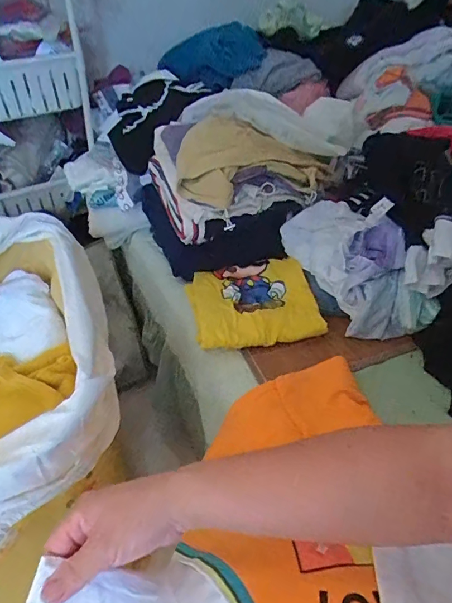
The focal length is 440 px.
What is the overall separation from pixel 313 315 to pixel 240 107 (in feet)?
1.331

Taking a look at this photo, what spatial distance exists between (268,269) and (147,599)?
22.29 inches

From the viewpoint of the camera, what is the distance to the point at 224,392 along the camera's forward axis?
720 millimetres

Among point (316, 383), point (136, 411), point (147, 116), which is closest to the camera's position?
point (316, 383)

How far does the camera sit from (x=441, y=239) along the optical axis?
0.648m

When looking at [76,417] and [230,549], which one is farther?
[76,417]

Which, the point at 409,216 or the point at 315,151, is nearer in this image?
the point at 409,216

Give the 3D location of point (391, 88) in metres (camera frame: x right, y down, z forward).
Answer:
(0.445, -0.572, 1.169)

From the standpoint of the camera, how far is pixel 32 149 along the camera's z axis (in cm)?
110.2

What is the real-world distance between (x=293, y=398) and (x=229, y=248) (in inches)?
12.17

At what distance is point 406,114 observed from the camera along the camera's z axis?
1.107 metres

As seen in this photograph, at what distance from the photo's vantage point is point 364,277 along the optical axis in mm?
704

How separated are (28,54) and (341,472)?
101.9 cm

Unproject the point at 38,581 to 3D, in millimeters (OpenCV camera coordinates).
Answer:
(-139, 207, 322)

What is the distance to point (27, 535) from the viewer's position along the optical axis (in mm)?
515

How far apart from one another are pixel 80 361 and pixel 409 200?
0.591 m

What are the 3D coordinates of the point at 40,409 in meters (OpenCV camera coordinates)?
(-0.253, 0.148, 0.594)

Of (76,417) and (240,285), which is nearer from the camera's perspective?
(76,417)

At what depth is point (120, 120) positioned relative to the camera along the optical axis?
1.005 meters

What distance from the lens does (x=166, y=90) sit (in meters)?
0.995

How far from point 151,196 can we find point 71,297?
0.332 metres

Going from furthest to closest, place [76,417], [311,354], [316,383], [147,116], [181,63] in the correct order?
[181,63], [147,116], [311,354], [316,383], [76,417]

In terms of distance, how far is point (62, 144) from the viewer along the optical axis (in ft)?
3.970
